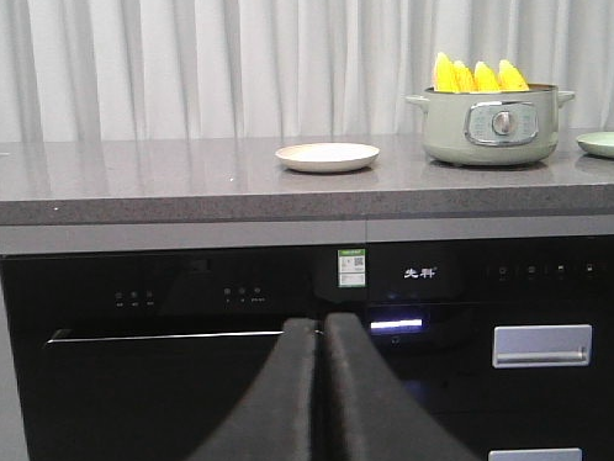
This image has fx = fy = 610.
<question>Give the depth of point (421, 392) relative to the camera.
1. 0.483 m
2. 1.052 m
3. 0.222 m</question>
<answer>2</answer>
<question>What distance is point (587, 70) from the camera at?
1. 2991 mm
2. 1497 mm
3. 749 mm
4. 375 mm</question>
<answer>2</answer>
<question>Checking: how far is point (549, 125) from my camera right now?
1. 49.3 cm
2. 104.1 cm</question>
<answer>2</answer>
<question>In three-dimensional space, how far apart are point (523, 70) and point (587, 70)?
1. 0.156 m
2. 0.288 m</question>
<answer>1</answer>
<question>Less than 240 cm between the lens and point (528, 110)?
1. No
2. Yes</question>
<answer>2</answer>
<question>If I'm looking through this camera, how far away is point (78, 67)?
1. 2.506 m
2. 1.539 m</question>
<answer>2</answer>
